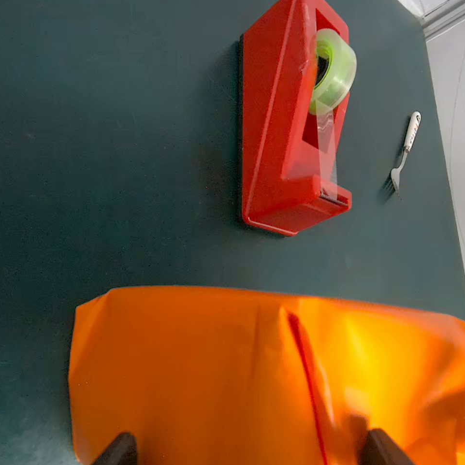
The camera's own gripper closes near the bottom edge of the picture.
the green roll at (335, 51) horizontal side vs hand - right
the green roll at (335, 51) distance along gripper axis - 8 inches
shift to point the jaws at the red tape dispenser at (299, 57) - 2 inches right; 4 inches up
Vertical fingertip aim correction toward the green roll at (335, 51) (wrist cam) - up
